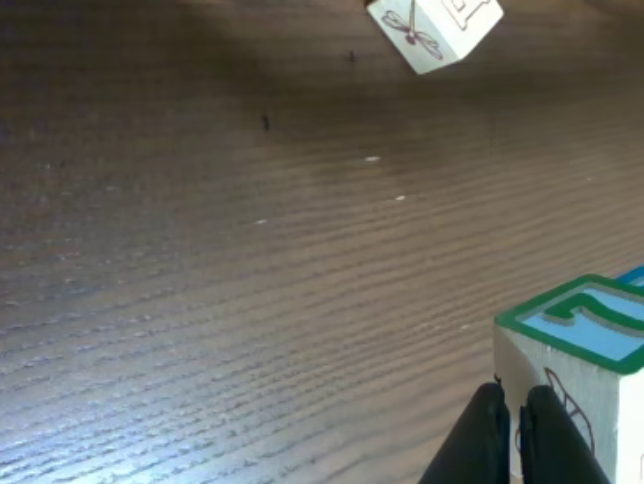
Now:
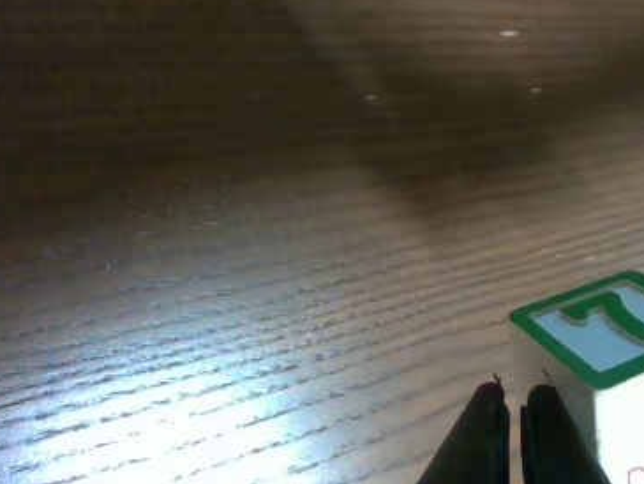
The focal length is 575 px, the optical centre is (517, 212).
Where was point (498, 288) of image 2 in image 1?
[385, 360]
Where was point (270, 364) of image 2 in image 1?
[190, 443]
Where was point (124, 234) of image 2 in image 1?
[64, 350]
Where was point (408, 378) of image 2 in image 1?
[312, 444]
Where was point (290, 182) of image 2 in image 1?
[198, 295]
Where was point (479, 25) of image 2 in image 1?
[346, 155]
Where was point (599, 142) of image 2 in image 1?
[461, 231]
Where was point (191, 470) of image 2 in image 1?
out of view
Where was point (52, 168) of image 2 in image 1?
[5, 307]
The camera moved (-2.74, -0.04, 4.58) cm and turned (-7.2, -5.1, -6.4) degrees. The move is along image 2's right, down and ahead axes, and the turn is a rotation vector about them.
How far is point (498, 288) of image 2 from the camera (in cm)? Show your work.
Same point in image 1: (385, 360)
Lens distortion: small
With the camera's turn undone = (385, 360) rotated by (7.2, 5.1, 6.4) degrees = (429, 271)
Parallax in x = 429 − 498 = -69 px
Pixels from centre = 429 − 517 = -88 px
Depth = (focal length × move right − pixels from centre × move ahead) ÷ parallax = (575 × (-2.74) − (-88) × 4.58) ÷ (-69) = (-1575.5 − (-403.04)) ÷ (-69) = -1172.46 ÷ (-69) = 17.0 cm
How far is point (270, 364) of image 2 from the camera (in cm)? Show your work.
Same point in image 1: (190, 443)
Lens distortion: small
With the camera's turn undone = (190, 443) rotated by (7.2, 5.1, 6.4) degrees = (247, 323)
Parallax in y = 323 − 364 = -41 px
Pixels from centre = 323 − 212 = 111 px
Depth = (focal length × move down − pixels from centre × move ahead) ÷ parallax = (575 × (-0.04) − 111 × 4.58) ÷ (-41) = (-23 − 508.38) ÷ (-41) = -531.38 ÷ (-41) = 13.0 cm
